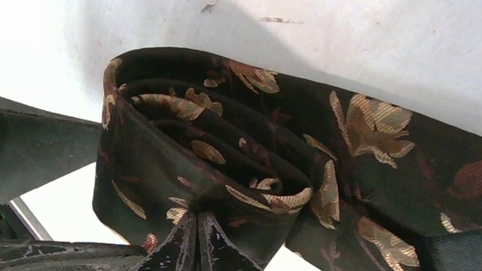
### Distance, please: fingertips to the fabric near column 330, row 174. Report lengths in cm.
5.4 centimeters

